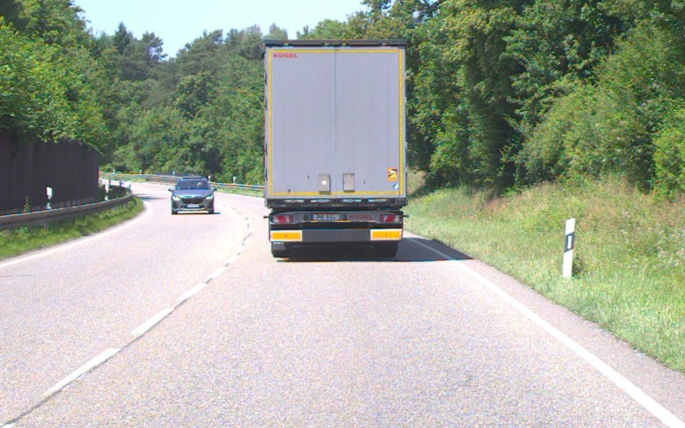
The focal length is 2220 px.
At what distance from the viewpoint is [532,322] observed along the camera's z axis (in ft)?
77.7

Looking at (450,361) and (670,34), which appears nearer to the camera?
(450,361)

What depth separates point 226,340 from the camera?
68.0 ft

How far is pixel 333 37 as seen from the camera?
3891 centimetres

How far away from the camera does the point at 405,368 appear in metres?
17.7

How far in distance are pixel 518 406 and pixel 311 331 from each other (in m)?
7.42

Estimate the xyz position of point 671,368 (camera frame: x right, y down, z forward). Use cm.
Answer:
(265, 124, 1784)

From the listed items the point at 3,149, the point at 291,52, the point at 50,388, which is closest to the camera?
the point at 50,388

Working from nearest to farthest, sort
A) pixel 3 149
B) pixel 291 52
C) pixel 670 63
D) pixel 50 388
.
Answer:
pixel 50 388 < pixel 291 52 < pixel 670 63 < pixel 3 149

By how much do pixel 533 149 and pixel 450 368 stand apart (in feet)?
204

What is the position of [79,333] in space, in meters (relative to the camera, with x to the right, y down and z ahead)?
(-2.59, 1.17, 21.94)

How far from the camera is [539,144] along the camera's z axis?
7975 centimetres

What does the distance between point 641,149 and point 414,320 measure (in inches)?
1243

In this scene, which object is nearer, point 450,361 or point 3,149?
point 450,361

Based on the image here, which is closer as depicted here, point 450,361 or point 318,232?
point 450,361

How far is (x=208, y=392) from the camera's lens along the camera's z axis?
15.7 metres

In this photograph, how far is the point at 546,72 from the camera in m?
72.7

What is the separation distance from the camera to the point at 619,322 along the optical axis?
2241 centimetres

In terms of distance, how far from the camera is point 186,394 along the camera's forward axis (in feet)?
51.6

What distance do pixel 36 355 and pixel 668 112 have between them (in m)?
36.4

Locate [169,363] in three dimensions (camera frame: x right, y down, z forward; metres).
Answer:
(-1.42, 1.22, 18.31)

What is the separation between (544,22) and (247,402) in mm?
57838

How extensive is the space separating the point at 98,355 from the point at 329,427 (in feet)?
18.5
